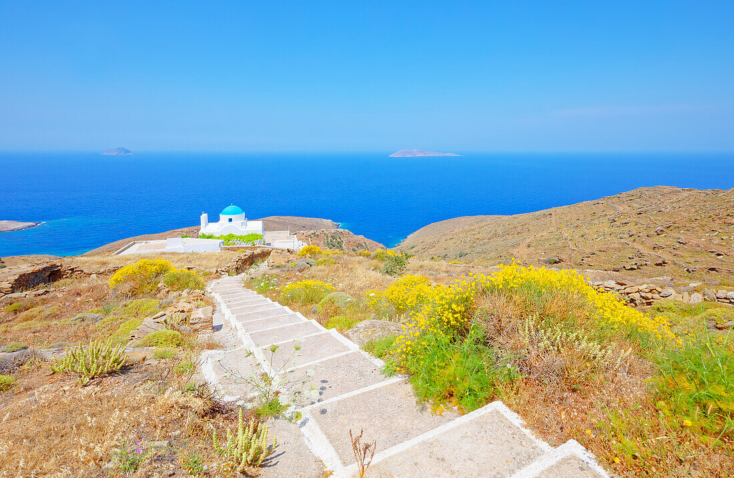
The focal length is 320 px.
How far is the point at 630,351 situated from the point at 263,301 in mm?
8699

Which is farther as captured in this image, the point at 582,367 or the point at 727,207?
the point at 727,207

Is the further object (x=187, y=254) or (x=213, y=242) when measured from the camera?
(x=213, y=242)

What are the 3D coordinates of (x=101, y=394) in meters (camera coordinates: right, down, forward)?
(-3.13, 1.83, 3.82)

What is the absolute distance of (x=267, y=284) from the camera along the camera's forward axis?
1238cm

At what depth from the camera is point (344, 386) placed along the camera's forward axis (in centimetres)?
402

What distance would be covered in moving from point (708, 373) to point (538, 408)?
133 centimetres

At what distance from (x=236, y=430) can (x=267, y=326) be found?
3.67 metres

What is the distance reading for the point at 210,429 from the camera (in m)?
3.18

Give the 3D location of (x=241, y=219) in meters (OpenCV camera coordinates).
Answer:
(-16.41, -2.48, 42.28)

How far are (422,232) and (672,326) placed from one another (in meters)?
68.4

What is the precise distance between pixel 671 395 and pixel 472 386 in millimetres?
1620

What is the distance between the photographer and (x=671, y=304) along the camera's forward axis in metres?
8.96

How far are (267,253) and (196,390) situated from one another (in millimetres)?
20124

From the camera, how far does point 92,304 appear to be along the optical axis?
1075 centimetres

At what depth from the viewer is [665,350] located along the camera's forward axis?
354 cm

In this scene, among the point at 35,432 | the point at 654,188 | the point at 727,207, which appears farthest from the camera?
the point at 654,188

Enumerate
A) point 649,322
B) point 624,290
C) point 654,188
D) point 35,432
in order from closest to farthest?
point 35,432
point 649,322
point 624,290
point 654,188

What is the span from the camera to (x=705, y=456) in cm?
216

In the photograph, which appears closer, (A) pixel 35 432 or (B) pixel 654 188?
(A) pixel 35 432

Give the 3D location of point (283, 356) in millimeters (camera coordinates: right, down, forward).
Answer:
(-1293, 1818, 5004)

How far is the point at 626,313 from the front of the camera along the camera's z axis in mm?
4395

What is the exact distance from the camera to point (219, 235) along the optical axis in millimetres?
38562
